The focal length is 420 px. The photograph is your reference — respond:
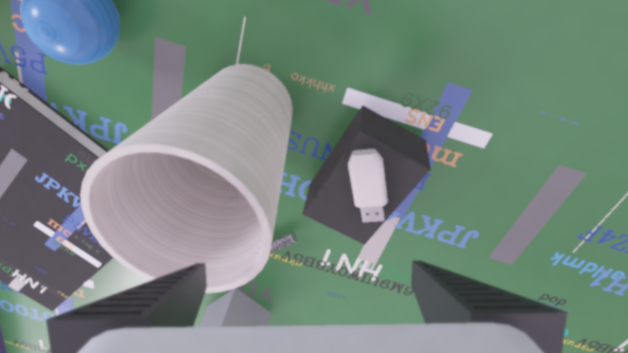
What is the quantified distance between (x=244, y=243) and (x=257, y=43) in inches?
4.26

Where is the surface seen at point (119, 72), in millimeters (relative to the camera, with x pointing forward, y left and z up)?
(248, 115, 61)

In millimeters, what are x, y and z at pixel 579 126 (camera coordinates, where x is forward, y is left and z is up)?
(229, -145, 27)

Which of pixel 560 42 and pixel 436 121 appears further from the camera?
pixel 436 121

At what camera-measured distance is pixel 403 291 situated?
322 mm

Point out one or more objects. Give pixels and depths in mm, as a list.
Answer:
- cup [186,196]: 215 mm
- cube [235,312]: 332 mm
- ball [71,26]: 194 mm
- box [336,181]: 232 mm
- plug [368,183]: 220 mm
- book [41,196]: 300 mm

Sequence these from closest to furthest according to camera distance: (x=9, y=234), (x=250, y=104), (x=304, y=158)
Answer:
(x=250, y=104)
(x=304, y=158)
(x=9, y=234)

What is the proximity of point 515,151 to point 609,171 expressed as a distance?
0.056 m

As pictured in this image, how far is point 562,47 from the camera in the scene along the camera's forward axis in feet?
0.680

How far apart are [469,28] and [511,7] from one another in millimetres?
20

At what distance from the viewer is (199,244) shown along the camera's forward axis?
19.9 cm

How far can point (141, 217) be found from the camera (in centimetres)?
19.0

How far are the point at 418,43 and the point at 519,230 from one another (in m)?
0.143

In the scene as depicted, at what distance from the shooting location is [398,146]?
0.727ft

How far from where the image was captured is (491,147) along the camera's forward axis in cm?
24.3

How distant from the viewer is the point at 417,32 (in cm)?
21.3

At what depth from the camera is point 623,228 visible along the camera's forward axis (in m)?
0.262

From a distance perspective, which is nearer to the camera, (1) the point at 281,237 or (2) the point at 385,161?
(2) the point at 385,161
